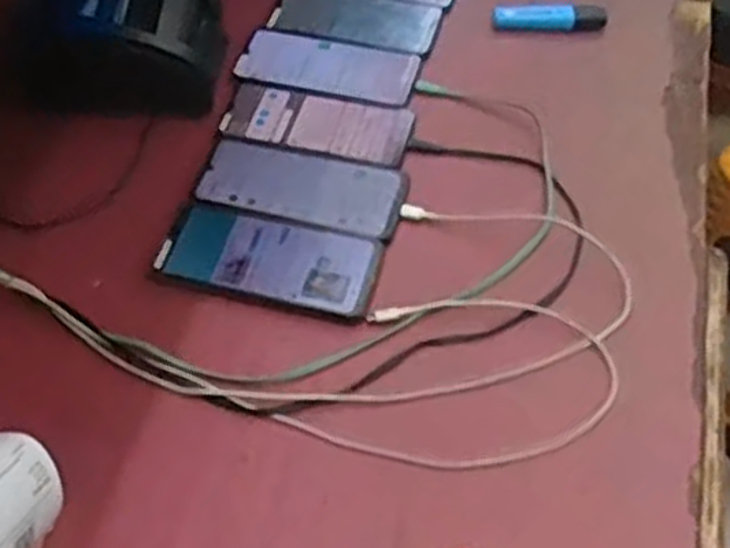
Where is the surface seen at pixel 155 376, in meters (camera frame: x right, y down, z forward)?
(-0.153, 0.075, 0.693)

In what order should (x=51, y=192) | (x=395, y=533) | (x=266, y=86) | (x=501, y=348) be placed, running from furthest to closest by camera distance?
(x=266, y=86)
(x=51, y=192)
(x=501, y=348)
(x=395, y=533)

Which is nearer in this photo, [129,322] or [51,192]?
[129,322]

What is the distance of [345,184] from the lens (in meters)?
0.797

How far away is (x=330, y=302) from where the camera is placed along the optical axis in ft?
2.397

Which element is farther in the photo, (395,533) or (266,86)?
(266,86)

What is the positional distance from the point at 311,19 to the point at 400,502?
1.672 feet

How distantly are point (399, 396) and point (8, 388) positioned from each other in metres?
0.279

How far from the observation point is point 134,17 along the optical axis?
0.832 m

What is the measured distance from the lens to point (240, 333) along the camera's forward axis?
0.721 metres

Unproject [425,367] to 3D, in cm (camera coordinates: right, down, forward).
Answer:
(4.3, 6.7, 70.1)

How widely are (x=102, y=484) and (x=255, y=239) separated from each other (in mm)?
233

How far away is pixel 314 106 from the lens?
86.8 cm

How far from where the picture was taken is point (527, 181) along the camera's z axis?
0.817 metres

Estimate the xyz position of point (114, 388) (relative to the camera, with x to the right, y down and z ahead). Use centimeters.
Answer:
(-18.0, 8.3, 68.1)

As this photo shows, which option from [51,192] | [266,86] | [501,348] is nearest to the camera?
[501,348]

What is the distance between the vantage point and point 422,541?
2.117 feet

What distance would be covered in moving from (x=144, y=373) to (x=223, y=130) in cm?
25.6

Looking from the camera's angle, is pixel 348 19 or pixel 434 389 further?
pixel 348 19

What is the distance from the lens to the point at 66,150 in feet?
2.745

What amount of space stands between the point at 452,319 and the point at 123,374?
245 mm

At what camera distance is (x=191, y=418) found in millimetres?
667
